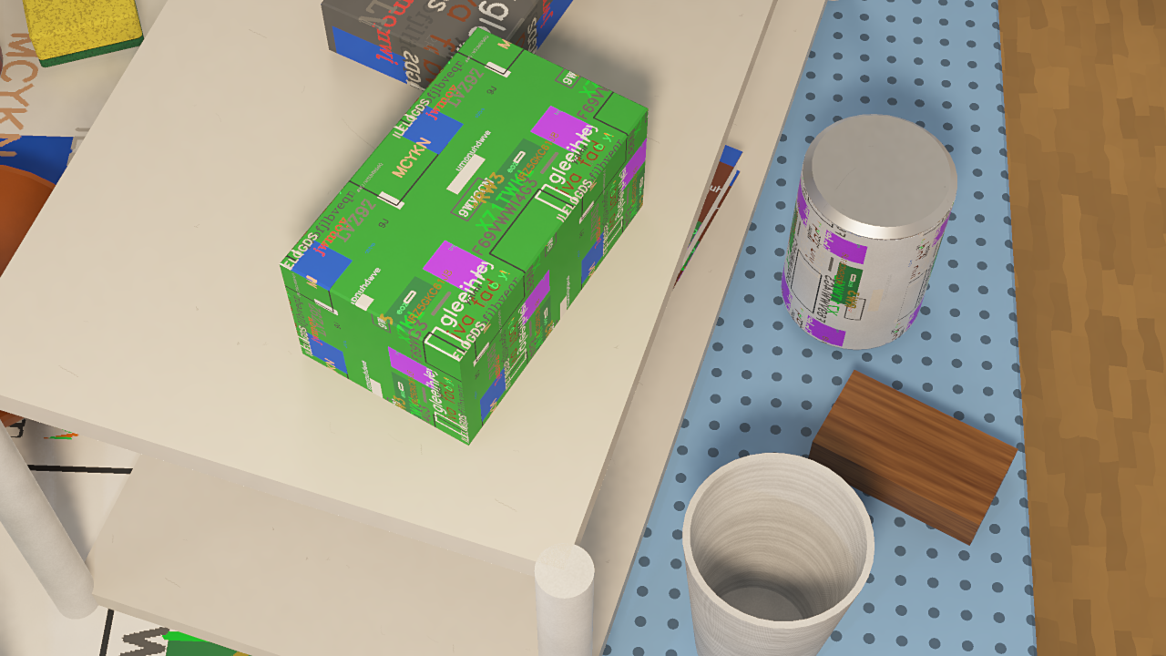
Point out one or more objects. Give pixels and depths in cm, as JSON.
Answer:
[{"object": "can", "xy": [866, 230], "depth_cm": 82.0}, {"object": "cup", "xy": [773, 556], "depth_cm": 81.3}]

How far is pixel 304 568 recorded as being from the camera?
2.724ft

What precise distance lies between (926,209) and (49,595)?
1.464 feet

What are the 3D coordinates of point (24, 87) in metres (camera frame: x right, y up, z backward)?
(-0.318, 0.136, -0.998)

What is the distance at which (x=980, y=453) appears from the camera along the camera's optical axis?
0.854m

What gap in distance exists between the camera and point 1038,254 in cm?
194.2

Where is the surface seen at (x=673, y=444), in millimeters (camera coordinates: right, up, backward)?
(45, -58, -875)

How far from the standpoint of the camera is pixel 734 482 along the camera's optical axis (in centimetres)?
75.8

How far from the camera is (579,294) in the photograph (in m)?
0.675

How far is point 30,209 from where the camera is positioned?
915 mm

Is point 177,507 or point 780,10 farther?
point 780,10

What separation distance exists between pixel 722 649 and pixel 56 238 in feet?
1.076

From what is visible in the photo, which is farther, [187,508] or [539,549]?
[187,508]

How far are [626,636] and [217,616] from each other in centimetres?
19.2

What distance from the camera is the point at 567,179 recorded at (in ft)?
2.052

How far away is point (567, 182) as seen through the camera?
62.5 centimetres

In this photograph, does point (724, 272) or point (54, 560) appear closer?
point (54, 560)

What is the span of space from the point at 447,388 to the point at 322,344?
0.059m
